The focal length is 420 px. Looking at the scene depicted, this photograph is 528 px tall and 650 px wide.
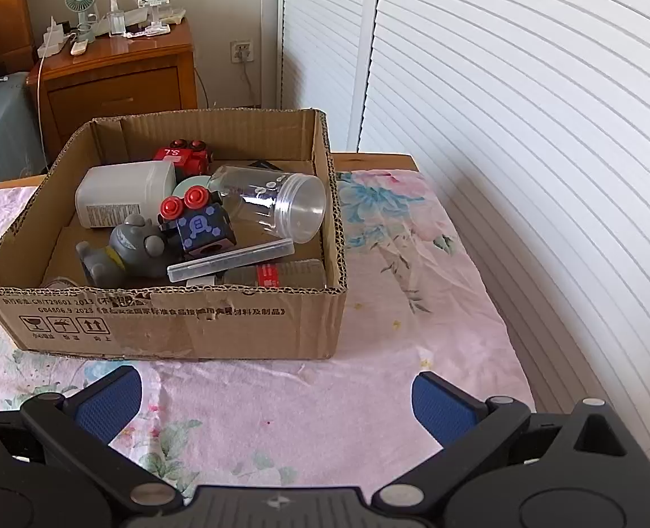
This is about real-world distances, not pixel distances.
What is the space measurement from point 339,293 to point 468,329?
135 mm

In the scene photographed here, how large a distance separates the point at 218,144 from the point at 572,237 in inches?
15.18

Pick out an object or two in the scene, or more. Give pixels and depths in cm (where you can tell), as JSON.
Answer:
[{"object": "grey figurine", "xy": [129, 249], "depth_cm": 28.2}, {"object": "open cardboard box", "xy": [180, 323], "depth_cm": 24.7}, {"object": "red toy", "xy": [185, 156], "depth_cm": 38.5}, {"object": "clear plastic jar", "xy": [276, 198]}, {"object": "pink floral cloth", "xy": [406, 295], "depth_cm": 34.1}, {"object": "wooden nightstand", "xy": [117, 80], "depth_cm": 95.2}]

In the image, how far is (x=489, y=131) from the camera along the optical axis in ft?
1.573

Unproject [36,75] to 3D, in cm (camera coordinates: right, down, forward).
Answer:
(-74.6, -51.5, 84.4)

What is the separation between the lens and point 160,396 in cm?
26.0

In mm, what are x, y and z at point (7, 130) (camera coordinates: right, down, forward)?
(-748, -333, 762)

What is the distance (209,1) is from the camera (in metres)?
1.219

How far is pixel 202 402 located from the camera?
0.262 m

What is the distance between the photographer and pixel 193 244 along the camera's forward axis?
29.5 cm

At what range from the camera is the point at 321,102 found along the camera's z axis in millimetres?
1110

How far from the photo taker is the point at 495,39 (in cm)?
41.9

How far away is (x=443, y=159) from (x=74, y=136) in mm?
482

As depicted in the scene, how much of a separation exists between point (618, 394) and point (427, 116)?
1.512 ft

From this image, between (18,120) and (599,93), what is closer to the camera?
(599,93)

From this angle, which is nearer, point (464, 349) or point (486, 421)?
point (486, 421)

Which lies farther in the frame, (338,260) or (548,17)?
(548,17)

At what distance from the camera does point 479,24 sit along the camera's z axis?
1.419ft
